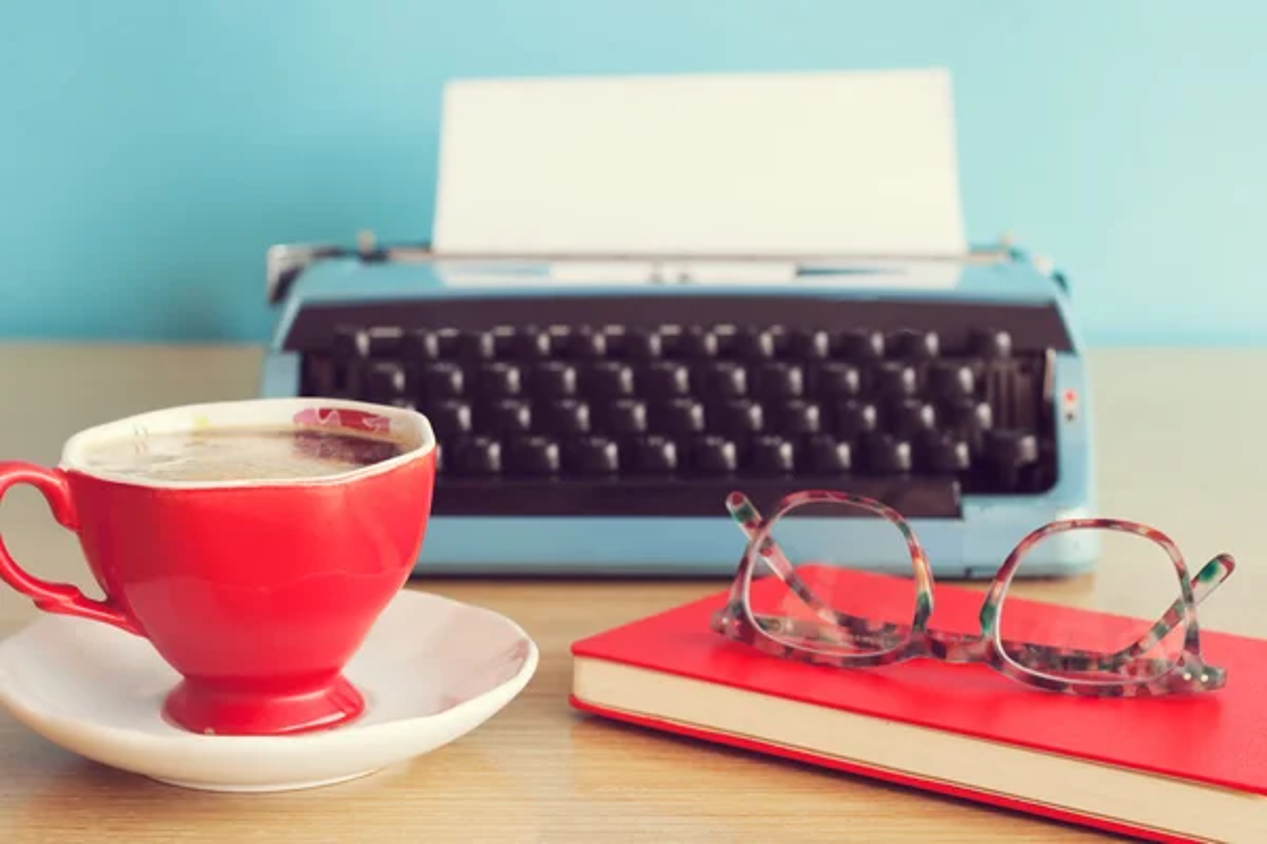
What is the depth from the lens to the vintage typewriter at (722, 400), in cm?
95.9
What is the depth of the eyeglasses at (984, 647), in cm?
74.9
